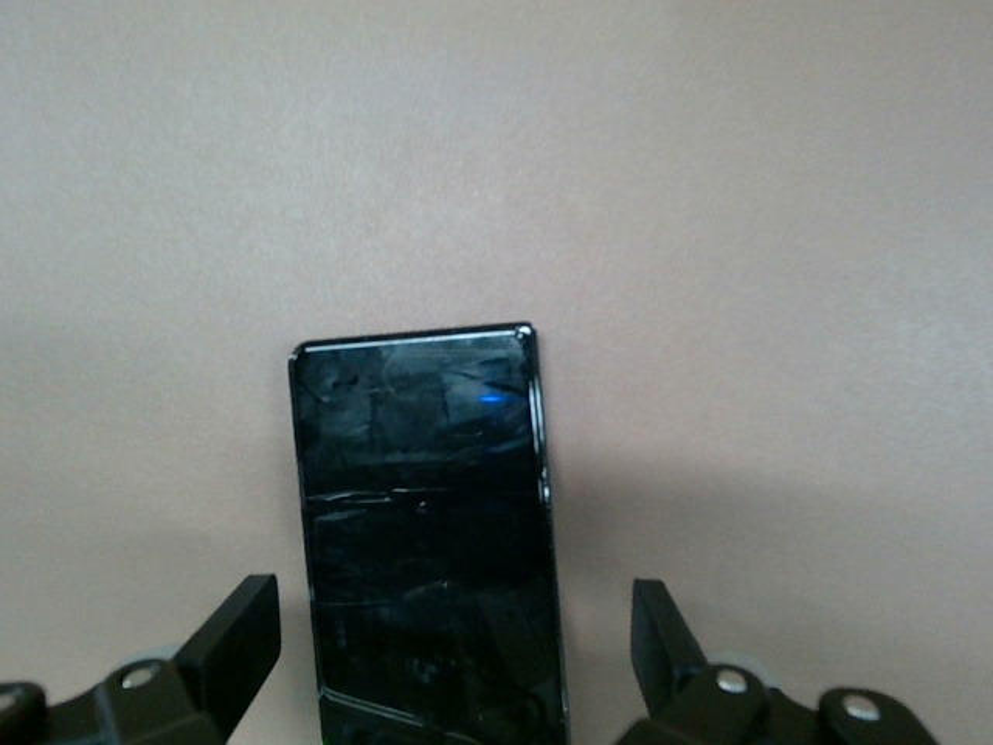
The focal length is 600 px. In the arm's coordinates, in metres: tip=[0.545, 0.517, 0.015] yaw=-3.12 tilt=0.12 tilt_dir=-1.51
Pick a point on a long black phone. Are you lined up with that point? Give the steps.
Long black phone: pixel (425, 497)
Where the gripper would land: (462, 586)
Gap right in the picture ~ -0.009 m
Gap up in the picture ~ 0.025 m
Picture right, in the arm's axes = (cos(yaw), sin(yaw)) = (cos(-3.12), sin(-3.12)) = (-1.000, -0.022)
Picture up, in the arm's axes = (-sin(yaw), cos(yaw)) = (0.022, -1.000)
Move = gap right * picture right + gap up * picture up = -0.009 * (-1.000, -0.022) + 0.025 * (0.022, -1.000) = (0.010, -0.025) m
New position = tip + move = (0.545, 0.517) + (0.010, -0.025) = (0.555, 0.492) m
Distance to move = sqrt(0.010**2 + (-0.025)**2) = 0.027 m
Lined up (within 0.02 m)? 0.027 >= 0.02, so no
